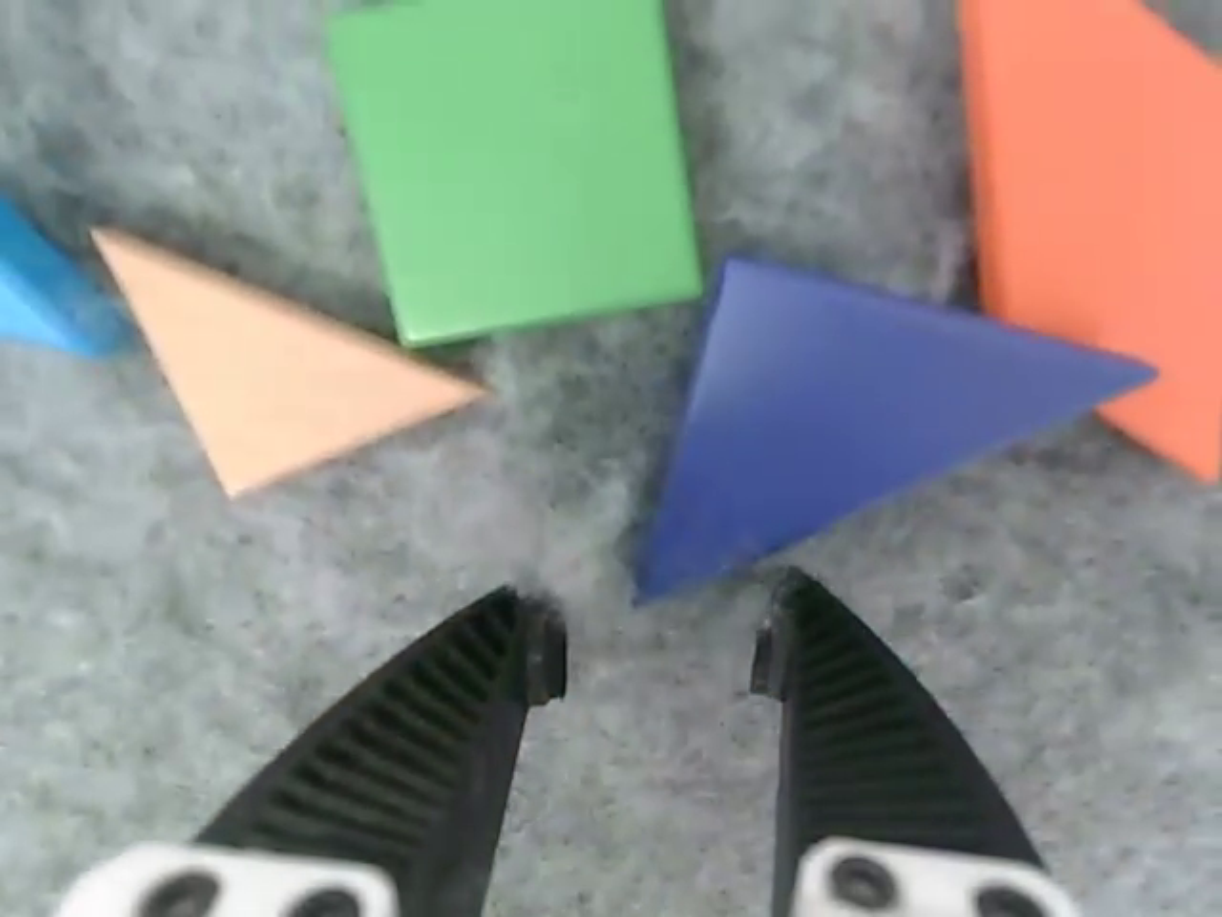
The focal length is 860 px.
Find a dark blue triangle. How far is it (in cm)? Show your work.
Position in the image: (837, 392)
Opposite edges: (801, 272), (898, 490)
Size in the image = √((898 − 801)² + (490 − 272)²) = 239 px
Physical size ≈ 2.9 cm
Distance = focal length × physical size ÷ size in the image = 860 × 2.9 ÷ 239 = 10.4 cm
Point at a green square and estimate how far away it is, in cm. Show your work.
Position in the image: (516, 138)
Opposite edges: (363, 182), (678, 130)
Size in the image = √((678 − 363)² + (182 − 130)²) = 319 px
Physical size ≈ 3.5 cm
Distance = focal length × physical size ÷ size in the image = 860 × 3.5 ÷ 319 = 9.4 cm
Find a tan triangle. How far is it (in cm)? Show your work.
Position in the image: (281, 386)
Opposite edges: (218, 477), (292, 303)
Size in the image = √((292 − 218)² + (477 − 303)²) = 189 px
Physical size ≈ 2.4 cm
Distance = focal length × physical size ÷ size in the image = 860 × 2.4 ÷ 189 = 10.9 cm
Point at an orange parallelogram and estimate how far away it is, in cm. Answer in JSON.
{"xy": [1093, 100], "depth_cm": 9.2}
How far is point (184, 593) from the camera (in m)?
0.123
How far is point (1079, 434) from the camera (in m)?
0.115
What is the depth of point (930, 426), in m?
0.101
